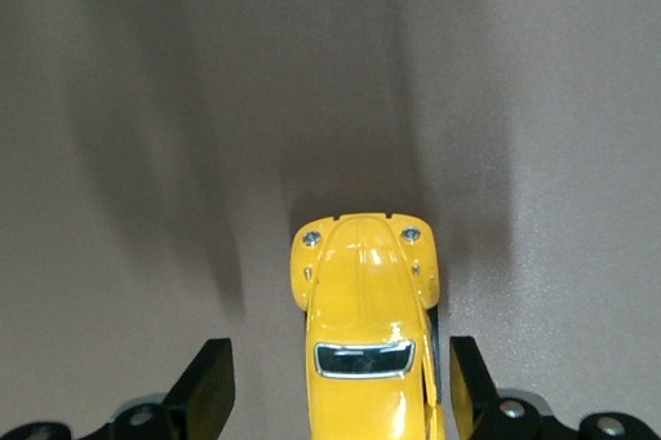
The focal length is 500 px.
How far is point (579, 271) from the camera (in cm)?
16.9
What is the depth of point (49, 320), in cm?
18.5
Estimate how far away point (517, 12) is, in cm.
15.6
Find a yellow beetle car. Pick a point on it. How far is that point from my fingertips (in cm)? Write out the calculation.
Where the fingertips would meet: pixel (342, 354), depth ≈ 16.4 cm
Yellow beetle car: pixel (364, 267), depth ≈ 14.0 cm
Forward = object depth - fingertip depth = 14.0 - 16.4 = -2.4 cm
Right of the fingertips ≈ 0.8 cm
Down from the fingertips ≈ -3.3 cm
Total distance = √(forward² + right² + down²) = √((-2.4)² + 0.8² + (-3.3)²) = 4.2 cm
